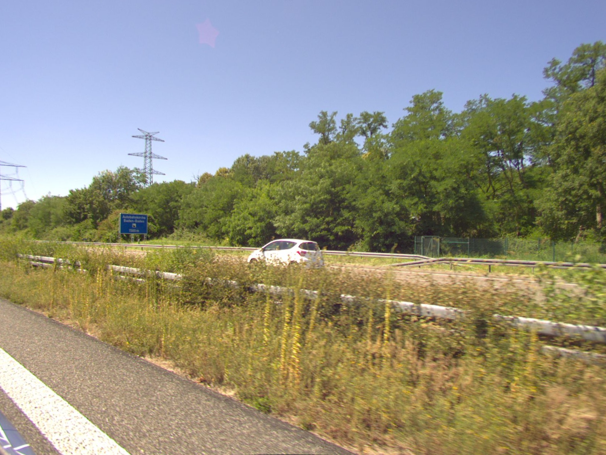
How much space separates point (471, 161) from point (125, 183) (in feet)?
185

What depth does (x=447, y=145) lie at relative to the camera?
3666cm

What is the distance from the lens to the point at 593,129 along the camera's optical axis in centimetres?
2610

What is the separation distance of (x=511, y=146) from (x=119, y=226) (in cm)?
5469

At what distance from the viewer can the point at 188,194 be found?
6595 centimetres

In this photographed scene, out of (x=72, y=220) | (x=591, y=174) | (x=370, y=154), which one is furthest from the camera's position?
(x=72, y=220)

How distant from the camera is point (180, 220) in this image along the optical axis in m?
61.9

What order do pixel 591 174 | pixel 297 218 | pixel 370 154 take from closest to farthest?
pixel 591 174, pixel 297 218, pixel 370 154

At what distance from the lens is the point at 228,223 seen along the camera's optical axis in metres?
45.0

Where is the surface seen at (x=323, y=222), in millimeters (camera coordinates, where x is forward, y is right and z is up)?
(36206, 1931, 495)

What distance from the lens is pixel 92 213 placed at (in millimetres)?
62445

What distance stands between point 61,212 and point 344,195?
218ft

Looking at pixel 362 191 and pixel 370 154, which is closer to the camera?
pixel 362 191

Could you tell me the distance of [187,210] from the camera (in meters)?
61.5

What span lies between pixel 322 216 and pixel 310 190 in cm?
288

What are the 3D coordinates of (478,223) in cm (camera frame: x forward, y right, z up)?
(3550, 1625, 32)

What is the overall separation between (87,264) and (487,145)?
43282 millimetres

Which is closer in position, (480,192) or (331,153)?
(480,192)

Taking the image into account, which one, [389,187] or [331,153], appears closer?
[389,187]

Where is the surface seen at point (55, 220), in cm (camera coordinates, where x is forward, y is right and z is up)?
(7548, -5055, 135)

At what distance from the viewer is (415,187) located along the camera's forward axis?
112ft

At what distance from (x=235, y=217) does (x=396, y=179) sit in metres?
19.7

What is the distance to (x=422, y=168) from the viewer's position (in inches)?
1316
